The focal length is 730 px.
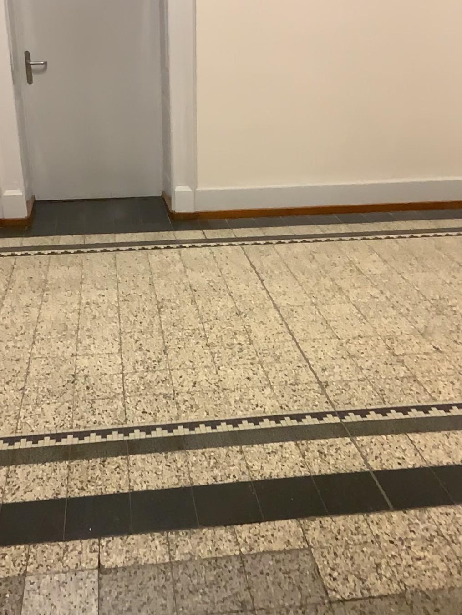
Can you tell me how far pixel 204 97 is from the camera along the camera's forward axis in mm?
4889

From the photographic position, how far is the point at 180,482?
239 centimetres

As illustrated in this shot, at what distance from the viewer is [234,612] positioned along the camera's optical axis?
1.89m

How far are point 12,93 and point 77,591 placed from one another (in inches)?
145

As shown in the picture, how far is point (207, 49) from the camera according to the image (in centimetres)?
481

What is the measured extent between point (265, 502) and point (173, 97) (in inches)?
129

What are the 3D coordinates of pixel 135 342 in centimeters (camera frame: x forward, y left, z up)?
(333, 44, -16)

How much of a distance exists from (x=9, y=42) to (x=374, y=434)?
3605 mm

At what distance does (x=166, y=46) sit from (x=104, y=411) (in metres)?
2.95

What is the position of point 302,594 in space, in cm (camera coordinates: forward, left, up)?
(195, -19, -76)

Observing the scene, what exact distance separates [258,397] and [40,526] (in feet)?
3.43

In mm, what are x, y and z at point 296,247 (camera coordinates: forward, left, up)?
(4633, -412, 383)

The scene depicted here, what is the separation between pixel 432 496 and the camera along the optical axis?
2.34 meters

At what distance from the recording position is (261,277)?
4.10 metres

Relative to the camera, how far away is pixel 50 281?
4.02m

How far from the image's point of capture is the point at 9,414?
2749 millimetres

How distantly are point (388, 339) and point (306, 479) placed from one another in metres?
1.16

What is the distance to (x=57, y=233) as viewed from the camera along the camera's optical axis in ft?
15.8

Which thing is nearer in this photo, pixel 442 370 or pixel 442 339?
pixel 442 370
